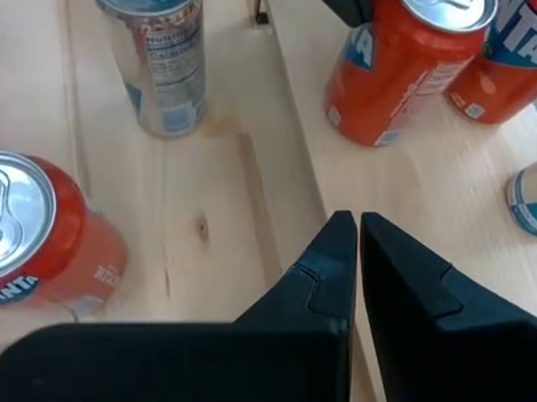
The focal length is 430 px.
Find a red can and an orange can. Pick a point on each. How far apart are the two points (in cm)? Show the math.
Red can: pixel (9, 244), depth ≈ 16.4 cm
Orange can: pixel (409, 49), depth ≈ 20.6 cm
Difference in the image plane ≈ 18.2 cm
Depth difference = 20.6 - 16.4 = 4.2 cm
Distance = √(difference in the image plane² + depth difference²) = √(18.2² + 4.2²) = 18.7 cm
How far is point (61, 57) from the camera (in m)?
0.327
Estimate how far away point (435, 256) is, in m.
0.079
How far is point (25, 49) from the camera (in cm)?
32.3
